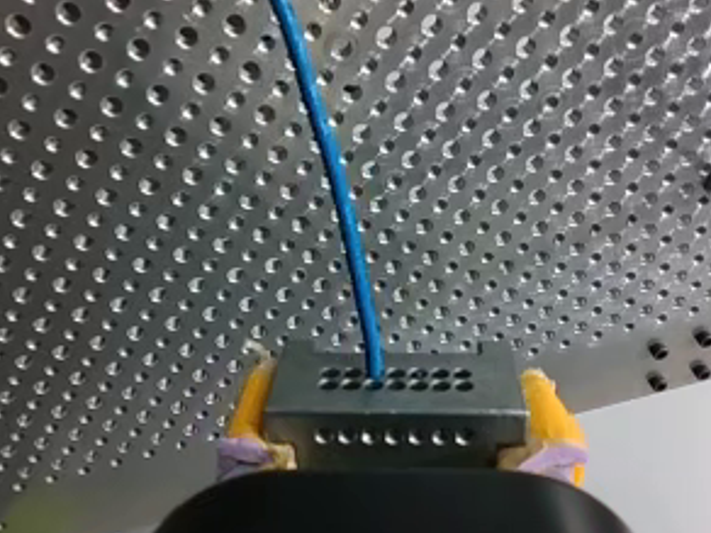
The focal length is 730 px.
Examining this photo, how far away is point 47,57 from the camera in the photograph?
0.995 feet

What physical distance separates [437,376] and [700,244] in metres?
0.342

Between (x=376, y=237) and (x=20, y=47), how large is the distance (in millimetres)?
177

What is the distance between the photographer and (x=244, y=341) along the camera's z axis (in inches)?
15.96

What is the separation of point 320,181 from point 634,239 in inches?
7.08

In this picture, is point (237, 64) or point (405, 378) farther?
point (237, 64)

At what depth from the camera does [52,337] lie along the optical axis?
15.16 inches

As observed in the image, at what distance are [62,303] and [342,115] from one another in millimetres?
170

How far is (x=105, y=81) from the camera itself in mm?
312

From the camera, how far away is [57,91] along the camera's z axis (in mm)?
312

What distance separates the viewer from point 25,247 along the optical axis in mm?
353

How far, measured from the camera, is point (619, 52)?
0.334 meters

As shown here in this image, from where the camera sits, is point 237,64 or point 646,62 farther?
point 646,62

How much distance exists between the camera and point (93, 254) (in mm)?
360

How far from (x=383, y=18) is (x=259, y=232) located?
122 mm

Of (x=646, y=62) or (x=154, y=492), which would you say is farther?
(x=154, y=492)

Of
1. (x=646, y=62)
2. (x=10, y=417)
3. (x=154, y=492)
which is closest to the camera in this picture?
(x=646, y=62)

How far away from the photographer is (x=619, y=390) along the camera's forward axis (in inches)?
18.68

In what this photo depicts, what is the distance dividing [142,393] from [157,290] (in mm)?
71

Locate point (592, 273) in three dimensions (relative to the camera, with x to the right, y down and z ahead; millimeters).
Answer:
(135, 4, 411)

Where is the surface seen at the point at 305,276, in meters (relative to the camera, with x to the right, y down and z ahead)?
(-0.026, 0.005, 0.385)

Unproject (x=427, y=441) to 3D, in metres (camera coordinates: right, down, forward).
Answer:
(0.011, 0.028, 0.116)

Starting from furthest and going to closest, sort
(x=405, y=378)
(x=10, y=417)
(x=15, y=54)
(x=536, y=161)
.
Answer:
(x=10, y=417)
(x=536, y=161)
(x=15, y=54)
(x=405, y=378)
